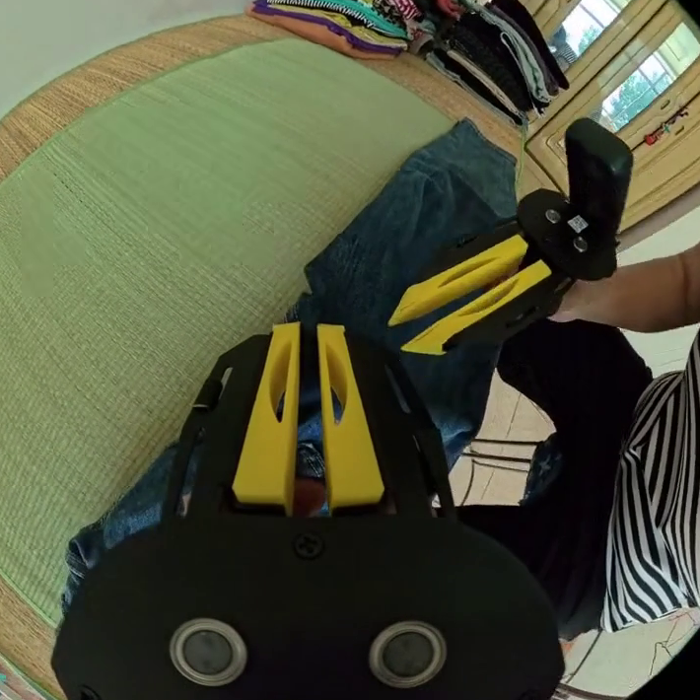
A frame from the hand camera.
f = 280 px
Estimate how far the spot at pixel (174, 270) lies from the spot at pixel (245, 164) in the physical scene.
23.1 cm
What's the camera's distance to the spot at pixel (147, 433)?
27.1 cm
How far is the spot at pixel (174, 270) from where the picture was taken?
31.4 cm
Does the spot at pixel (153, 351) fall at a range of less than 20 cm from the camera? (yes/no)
no
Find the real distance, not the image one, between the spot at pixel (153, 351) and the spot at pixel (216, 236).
18.6 cm
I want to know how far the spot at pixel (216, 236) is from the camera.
34.5 cm
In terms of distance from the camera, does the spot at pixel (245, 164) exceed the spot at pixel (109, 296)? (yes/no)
yes
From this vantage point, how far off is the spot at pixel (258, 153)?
39.7 cm
